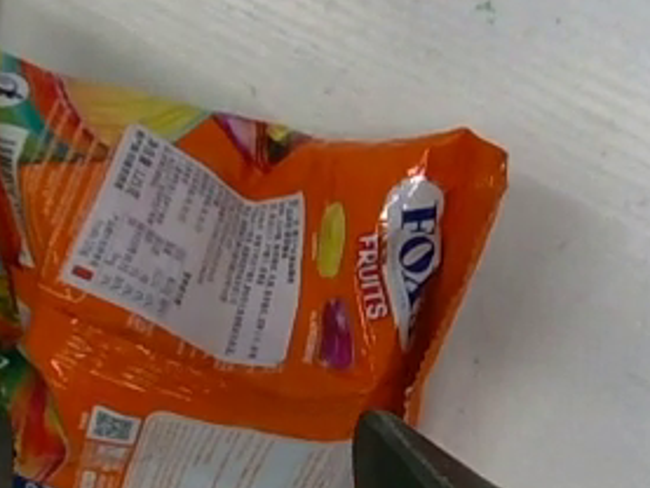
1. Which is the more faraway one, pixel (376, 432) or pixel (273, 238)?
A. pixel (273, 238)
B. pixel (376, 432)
A
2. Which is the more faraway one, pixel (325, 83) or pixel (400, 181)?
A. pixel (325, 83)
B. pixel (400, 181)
A
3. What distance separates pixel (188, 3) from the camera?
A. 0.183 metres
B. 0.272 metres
B
